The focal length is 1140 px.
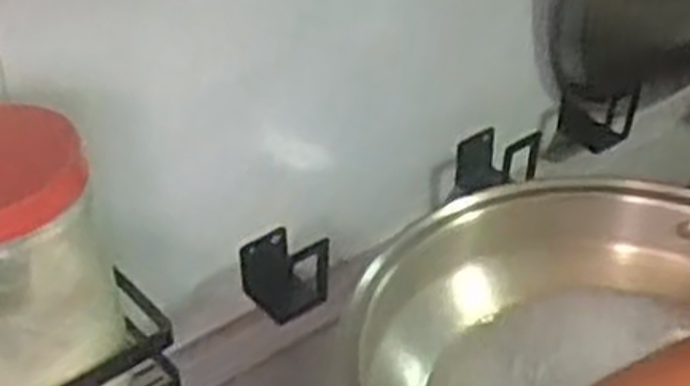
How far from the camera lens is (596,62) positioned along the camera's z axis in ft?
3.365

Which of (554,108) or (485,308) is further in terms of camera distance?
(554,108)

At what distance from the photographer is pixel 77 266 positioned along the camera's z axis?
608 millimetres

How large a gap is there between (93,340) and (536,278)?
0.322 m

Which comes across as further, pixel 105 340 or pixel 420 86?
pixel 420 86

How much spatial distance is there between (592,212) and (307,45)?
265mm

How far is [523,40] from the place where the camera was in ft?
3.106

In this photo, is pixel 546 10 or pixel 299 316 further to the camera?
pixel 546 10

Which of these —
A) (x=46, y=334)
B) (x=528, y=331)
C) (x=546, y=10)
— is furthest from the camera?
(x=546, y=10)

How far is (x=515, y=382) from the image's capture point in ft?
2.447

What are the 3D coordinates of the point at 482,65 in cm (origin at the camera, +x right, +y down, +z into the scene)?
(11.7, -10.8, 95.9)

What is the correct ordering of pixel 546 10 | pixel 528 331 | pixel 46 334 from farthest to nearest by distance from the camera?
pixel 546 10
pixel 528 331
pixel 46 334

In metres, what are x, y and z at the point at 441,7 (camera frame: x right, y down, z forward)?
(0.077, -0.149, 0.907)

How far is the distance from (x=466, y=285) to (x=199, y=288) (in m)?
0.186

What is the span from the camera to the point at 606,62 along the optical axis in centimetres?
103.3

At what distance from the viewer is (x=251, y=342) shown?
826mm

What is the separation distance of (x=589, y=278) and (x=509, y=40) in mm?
243

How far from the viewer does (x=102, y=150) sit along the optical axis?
687 mm

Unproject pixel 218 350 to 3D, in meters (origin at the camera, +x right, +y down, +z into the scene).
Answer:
(-0.089, 0.112, 0.814)

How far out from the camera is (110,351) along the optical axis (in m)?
0.626

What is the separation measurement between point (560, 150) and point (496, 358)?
0.995ft

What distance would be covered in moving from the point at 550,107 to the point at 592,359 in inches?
11.76

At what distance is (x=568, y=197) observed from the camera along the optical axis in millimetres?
778
